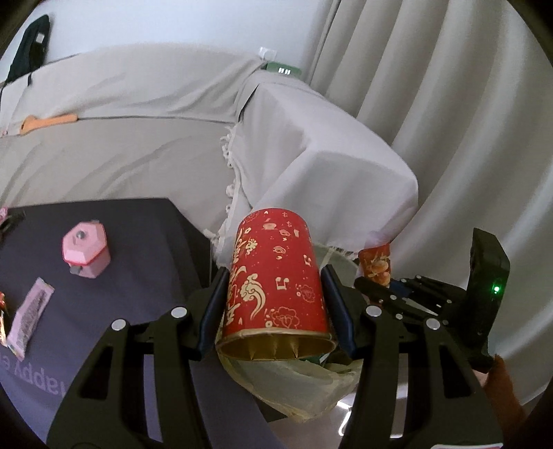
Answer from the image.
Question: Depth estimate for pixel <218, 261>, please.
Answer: roughly 34.3 cm

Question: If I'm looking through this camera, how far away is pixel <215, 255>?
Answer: roughly 34.1 cm

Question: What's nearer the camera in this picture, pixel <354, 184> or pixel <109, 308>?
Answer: pixel <109, 308>

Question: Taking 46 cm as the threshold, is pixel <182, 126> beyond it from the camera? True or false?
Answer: true

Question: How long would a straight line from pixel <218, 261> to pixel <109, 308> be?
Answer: roughly 20.1 cm

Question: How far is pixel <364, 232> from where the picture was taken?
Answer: roughly 41.9 cm

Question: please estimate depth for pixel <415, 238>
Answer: roughly 37.2 cm

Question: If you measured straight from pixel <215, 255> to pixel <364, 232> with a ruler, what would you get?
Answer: roughly 29.8 cm

